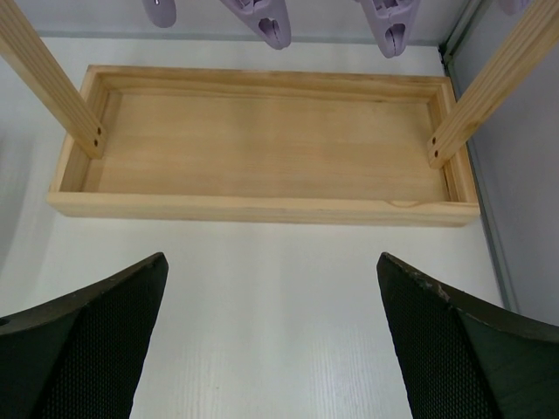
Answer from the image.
Measured from the camera, the farther of the point at 134,18 and the point at 8,162 is the point at 134,18.
Going straight from the point at 134,18 to the point at 8,162 covers 33.1cm.
Measured in 3D, the distance from the point at 222,47 to the point at 490,85 is 44.8cm.
The point at 396,332 lies at roughly 12.6cm from the camera.
In this image, the depth of the point at 490,85 is roughly 38.2cm.
The point at 531,274 sits 46.9cm from the camera.
